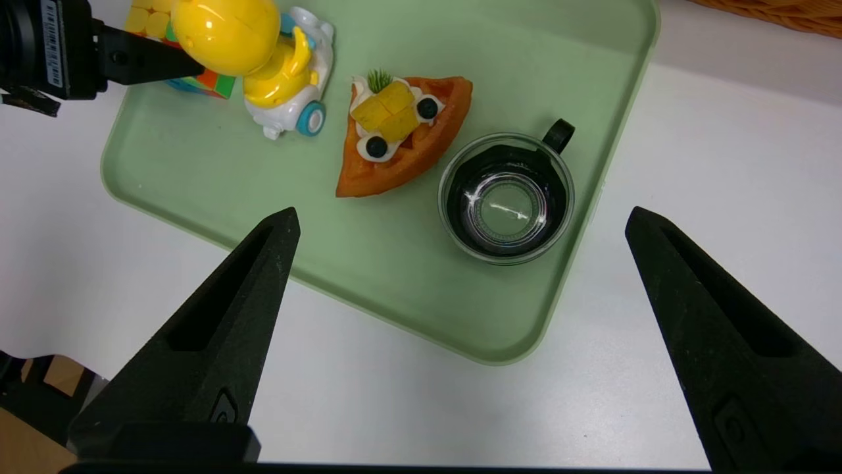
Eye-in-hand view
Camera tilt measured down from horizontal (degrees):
76
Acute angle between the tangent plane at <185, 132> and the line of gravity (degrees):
89
